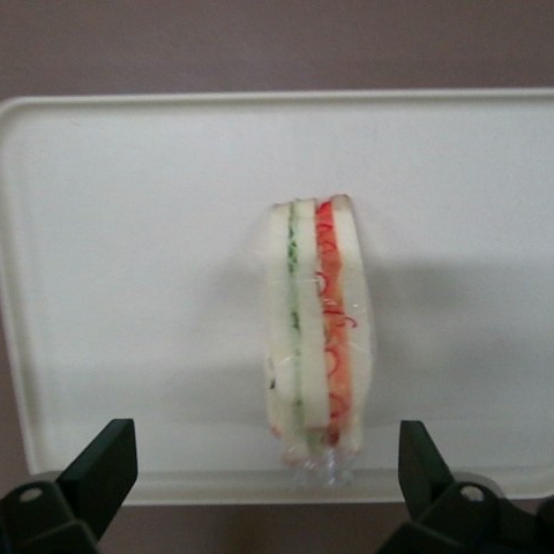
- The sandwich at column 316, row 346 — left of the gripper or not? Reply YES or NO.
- NO
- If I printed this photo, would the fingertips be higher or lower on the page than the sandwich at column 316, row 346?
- The fingertips are lower in the photo.
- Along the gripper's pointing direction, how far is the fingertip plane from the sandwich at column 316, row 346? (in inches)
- About 2.1 inches, forward only.
